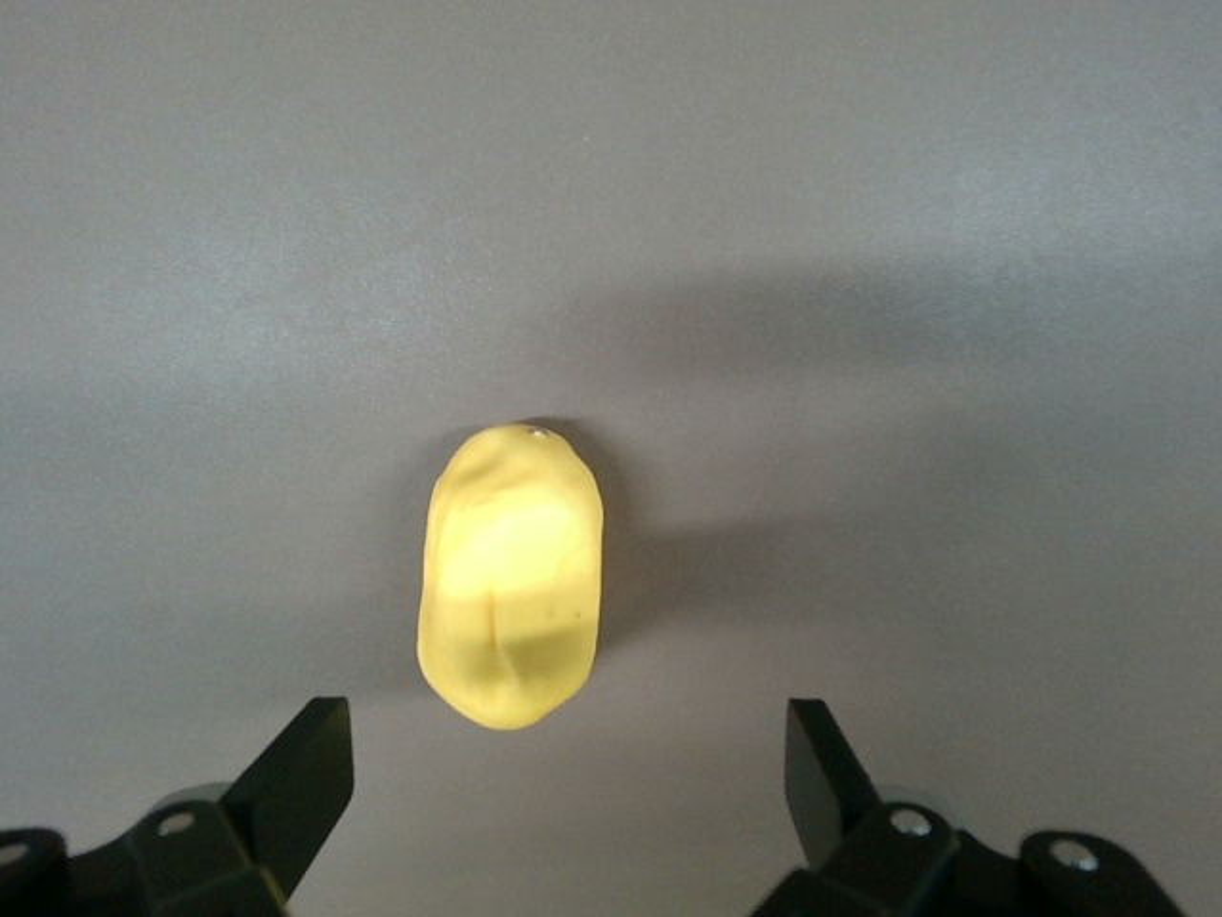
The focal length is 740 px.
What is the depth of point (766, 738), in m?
0.250
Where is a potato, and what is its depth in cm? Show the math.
Location: (512, 575)
Endpoints: (499, 728), (526, 425)
Size in the image = √((526 − 499)² + (728 − 425)²) = 304 px
Physical size ≈ 8.4 cm
Distance = focal length × physical size / size in the image = 740 × 8.4 / 304 = 20.4 cm
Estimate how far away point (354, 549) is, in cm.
23.7
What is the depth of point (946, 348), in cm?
22.5
